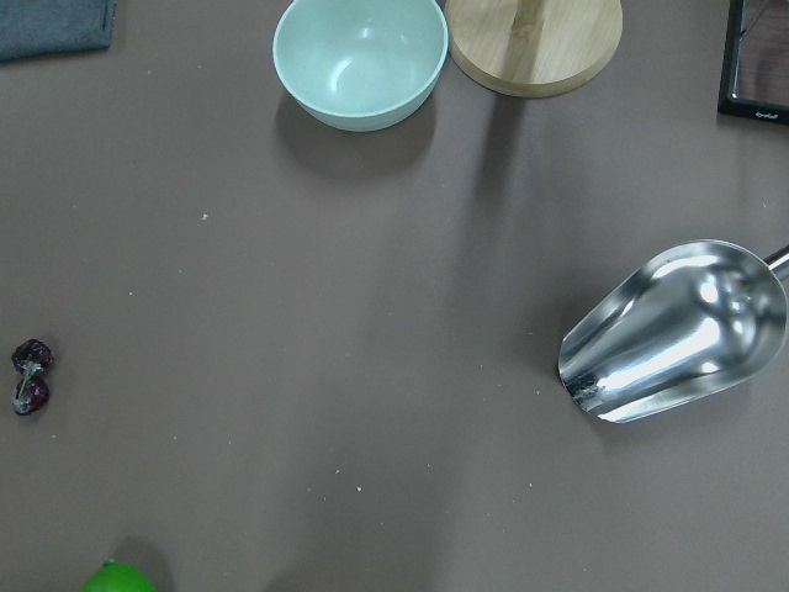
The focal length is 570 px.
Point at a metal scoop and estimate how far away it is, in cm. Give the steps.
Location: (694, 323)
Endpoints: (654, 256), (703, 395)
Span in the image = √((703 − 654)² + (395 − 256)²) = 147 px
True span ≈ 9.7 cm
Distance from the camera = focal length × true span / span in the image = 570 × 9.7 / 147 = 37.6 cm
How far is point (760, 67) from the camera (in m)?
0.46
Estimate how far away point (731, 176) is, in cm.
44.2
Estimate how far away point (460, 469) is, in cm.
39.7
